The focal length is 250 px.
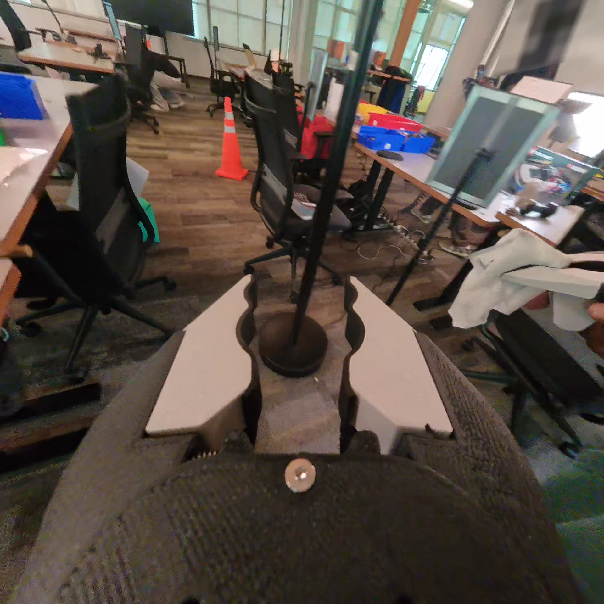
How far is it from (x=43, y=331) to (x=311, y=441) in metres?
1.382

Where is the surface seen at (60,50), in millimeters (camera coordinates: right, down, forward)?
(-2813, -2931, 2949)

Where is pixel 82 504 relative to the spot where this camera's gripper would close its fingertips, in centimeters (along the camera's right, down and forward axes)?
(-4.3, 5.4, -10.3)

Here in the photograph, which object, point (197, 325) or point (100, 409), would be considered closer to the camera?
point (197, 325)

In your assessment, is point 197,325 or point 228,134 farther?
point 228,134

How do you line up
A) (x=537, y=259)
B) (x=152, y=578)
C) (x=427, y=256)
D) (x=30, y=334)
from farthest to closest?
(x=427, y=256) → (x=30, y=334) → (x=537, y=259) → (x=152, y=578)

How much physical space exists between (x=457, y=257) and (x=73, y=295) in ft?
9.202

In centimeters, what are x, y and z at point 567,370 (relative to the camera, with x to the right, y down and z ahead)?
(99.1, 25.5, 94.5)

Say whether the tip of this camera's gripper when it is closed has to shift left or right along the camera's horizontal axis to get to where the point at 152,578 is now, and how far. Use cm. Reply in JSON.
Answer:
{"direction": "left", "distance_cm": 2.3}

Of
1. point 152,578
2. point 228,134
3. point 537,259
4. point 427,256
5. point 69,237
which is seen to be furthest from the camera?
point 228,134

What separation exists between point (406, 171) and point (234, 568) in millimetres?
1887

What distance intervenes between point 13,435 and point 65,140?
110.6cm

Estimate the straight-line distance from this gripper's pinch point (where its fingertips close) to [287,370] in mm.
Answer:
1123

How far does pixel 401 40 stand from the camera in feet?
15.250

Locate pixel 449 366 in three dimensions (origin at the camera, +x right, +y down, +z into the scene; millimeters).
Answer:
(46, 20, 80)

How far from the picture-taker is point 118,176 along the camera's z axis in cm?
99.0

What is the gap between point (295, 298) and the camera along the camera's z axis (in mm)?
1615

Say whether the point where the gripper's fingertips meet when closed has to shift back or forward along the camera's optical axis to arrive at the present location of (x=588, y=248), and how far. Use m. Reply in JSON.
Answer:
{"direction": "forward", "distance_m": 0.663}

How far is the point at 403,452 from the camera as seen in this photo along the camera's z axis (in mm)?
62

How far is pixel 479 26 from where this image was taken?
15.586 ft

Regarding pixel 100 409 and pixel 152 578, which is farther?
pixel 100 409

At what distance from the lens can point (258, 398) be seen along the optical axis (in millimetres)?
78

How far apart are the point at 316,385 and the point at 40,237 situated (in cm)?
115.8

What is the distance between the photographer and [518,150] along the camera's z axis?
812 mm

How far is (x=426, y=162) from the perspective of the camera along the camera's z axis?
1859mm

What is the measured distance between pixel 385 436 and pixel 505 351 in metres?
1.429

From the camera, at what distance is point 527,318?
1.088 m
